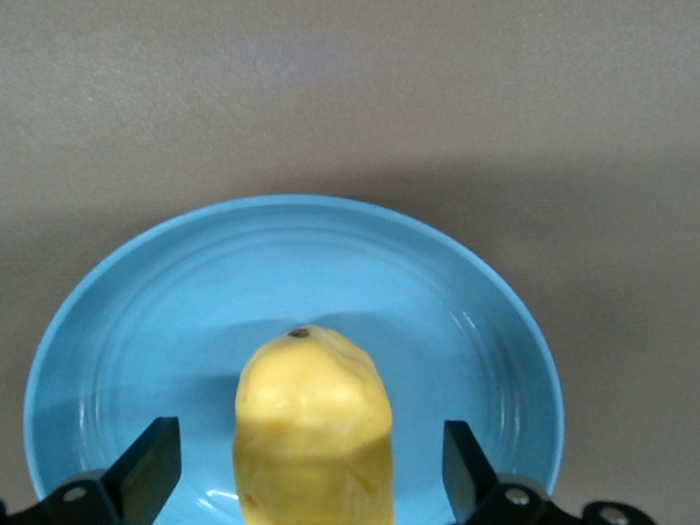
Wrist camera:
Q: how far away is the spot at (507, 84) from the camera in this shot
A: Approx. 158 millimetres.
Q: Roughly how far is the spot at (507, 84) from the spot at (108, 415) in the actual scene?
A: Approx. 192 millimetres.
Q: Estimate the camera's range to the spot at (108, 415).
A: Approx. 169 millimetres.
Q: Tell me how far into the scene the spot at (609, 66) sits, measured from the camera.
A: Approx. 158 millimetres.
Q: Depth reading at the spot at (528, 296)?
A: Approx. 176 millimetres.
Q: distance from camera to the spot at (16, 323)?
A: Approx. 172 millimetres.
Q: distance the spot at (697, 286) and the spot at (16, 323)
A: Approx. 268 millimetres.
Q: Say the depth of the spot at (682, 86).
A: Approx. 160 millimetres.
